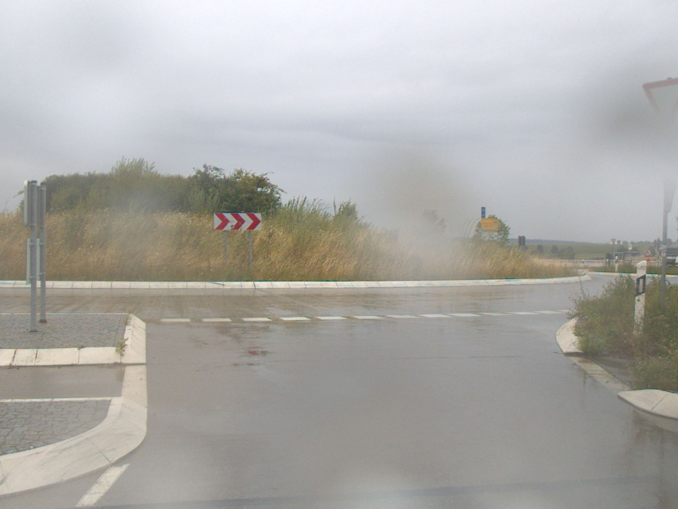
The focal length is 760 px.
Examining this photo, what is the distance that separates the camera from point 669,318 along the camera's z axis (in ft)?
36.9

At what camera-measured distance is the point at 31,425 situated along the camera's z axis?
17.5ft

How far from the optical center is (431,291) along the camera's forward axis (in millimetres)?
24254

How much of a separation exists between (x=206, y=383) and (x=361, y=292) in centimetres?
1470

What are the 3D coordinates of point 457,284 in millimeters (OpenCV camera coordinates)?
(3813, 903, 24659)

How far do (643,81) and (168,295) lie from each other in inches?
535

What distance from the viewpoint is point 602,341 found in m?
10.8

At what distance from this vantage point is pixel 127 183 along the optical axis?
37.4 m

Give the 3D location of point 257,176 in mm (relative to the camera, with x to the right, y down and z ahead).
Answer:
(-4388, -3933, 40551)

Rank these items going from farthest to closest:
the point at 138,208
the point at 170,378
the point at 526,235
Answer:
the point at 526,235 → the point at 138,208 → the point at 170,378

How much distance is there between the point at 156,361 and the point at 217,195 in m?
28.7

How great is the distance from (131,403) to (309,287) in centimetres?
1536

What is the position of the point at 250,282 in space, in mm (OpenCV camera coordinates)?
(-2477, 757, 21395)

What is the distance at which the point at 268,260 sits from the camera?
2383 centimetres

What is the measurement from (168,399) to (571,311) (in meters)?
9.47

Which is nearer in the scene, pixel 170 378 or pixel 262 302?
pixel 170 378

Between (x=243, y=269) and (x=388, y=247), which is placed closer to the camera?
(x=243, y=269)

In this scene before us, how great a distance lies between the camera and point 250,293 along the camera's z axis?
21.3 m

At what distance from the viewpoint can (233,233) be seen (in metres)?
24.1

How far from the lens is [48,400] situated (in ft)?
21.2

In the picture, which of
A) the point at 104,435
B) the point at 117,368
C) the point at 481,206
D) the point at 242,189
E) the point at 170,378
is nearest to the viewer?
the point at 104,435

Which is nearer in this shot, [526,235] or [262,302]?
[262,302]

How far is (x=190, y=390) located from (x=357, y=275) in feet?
53.5
